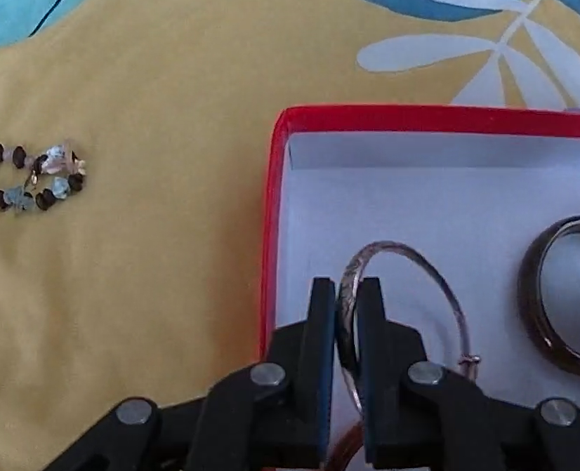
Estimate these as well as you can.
Checking: how far is point (458, 71) from my camera right now? In cm, please. Answer in JSON.
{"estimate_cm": 21.3}
Estimate the camera's range to point (128, 87). In cm, please. Answer in JSON.
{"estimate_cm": 22.7}
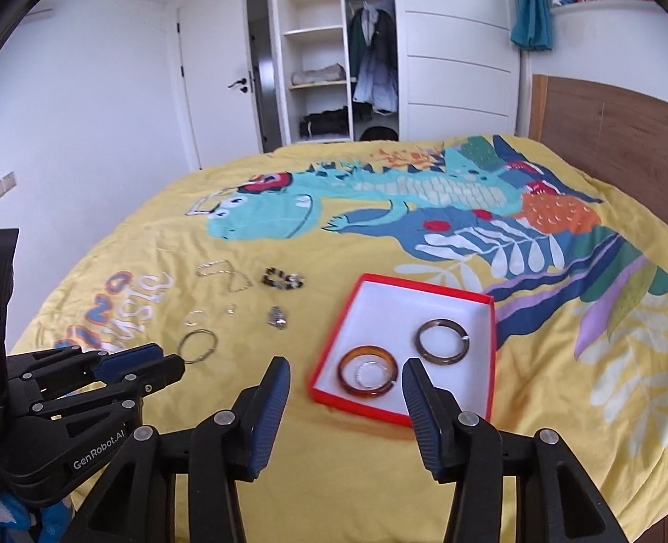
Checking: how far is point (548, 413) from my camera right now? In cm, please. Answer in JSON.
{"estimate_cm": 23.7}
Estimate the camera's range to point (248, 92). In cm, please. Answer in JSON.
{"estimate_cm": 161.4}
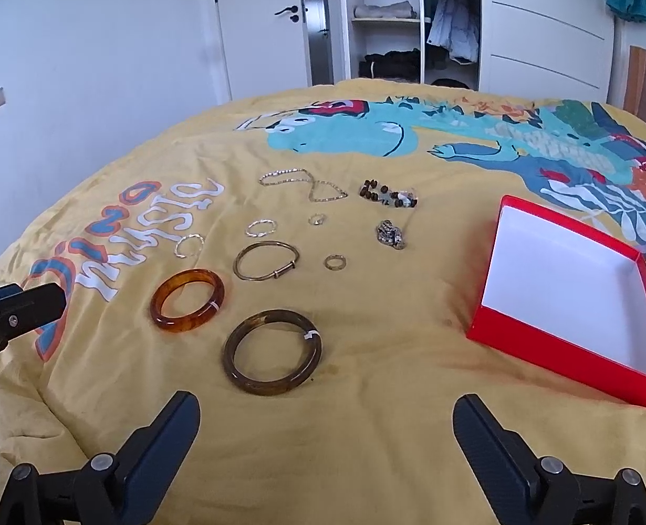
Checking: how far is point (127, 76) from my camera right now? In cm, please. Answer in JSON.
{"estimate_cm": 141.9}
Estimate the camera's range to point (118, 162). In cm, please. Answer in JSON.
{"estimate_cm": 78.7}
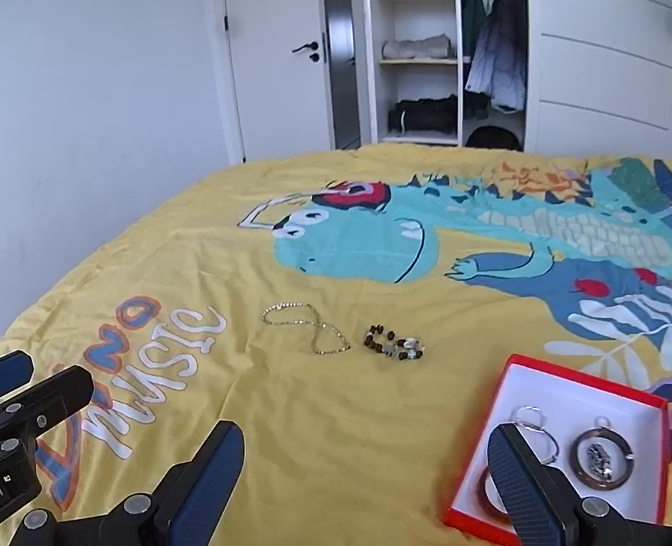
Checking: how far is point (341, 129) from my camera right now? In cm, please. Answer in JSON.
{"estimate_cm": 203.5}
Estimate the camera's range to point (69, 236). In cm, please. Answer in JSON.
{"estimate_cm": 145.6}
